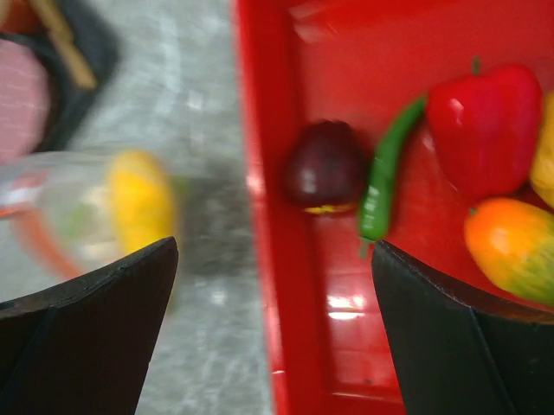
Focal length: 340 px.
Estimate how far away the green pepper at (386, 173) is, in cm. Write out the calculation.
Actual span ≈ 14.4 cm
Endpoints: (362, 256), (407, 106)
Span in pixels = √((407 − 362)² + (256 − 106)²) = 157 px
Distance = focal length × actual span ÷ span in pixels = 340 × 14.4 ÷ 157 = 31.2 cm
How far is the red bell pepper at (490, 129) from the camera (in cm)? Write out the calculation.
Actual span ≈ 9.0 cm
Endpoints: (475, 74), (508, 193)
Span in pixels = √((508 − 475)² + (193 − 74)²) = 123 px
Distance = focal length × actual span ÷ span in pixels = 340 × 9.0 ÷ 123 = 24.9 cm
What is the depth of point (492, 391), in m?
0.065
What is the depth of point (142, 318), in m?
0.116
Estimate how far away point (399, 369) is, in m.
0.114
